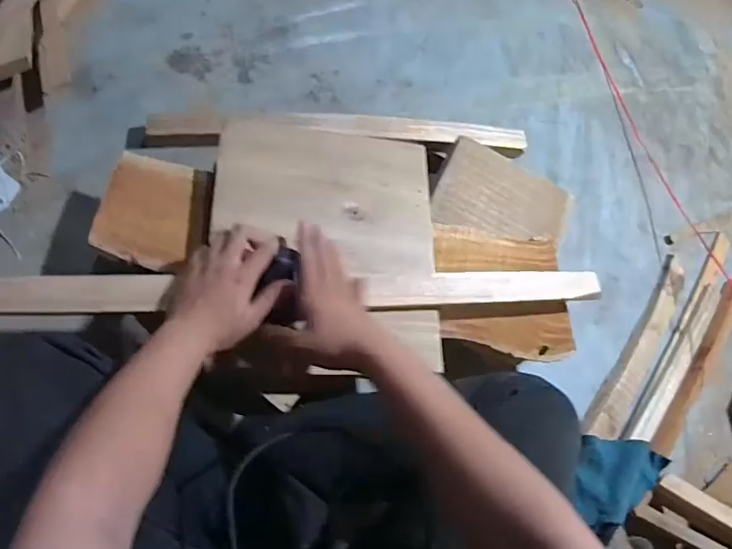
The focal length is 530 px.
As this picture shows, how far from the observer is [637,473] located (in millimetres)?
747

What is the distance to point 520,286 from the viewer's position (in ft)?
2.270

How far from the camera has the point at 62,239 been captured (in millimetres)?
677

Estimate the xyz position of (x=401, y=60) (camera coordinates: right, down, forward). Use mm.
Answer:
(55, -406, 953)

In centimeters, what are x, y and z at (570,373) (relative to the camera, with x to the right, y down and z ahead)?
(35.2, 17.5, 86.2)

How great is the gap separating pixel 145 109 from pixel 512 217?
614 mm

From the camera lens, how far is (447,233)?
0.744 metres

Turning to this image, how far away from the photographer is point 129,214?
59.9cm

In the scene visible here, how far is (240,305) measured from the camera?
21.01 inches

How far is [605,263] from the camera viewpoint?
0.961 m

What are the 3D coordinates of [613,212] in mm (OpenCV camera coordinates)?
(508, -131, 1008)

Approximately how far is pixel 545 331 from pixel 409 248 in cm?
26.3

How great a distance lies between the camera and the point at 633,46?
122.2 centimetres

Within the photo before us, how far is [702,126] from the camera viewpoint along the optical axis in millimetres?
1222

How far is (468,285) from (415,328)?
91 millimetres
